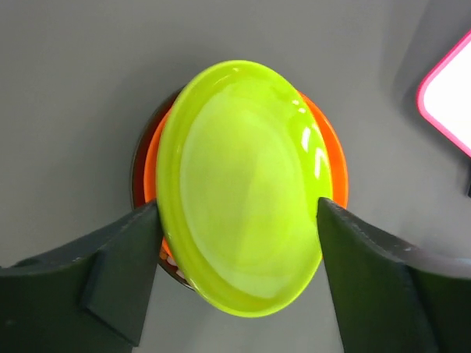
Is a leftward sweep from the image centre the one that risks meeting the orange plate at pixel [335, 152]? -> no
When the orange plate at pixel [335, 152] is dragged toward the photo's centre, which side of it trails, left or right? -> right
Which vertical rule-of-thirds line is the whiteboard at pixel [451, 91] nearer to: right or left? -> right
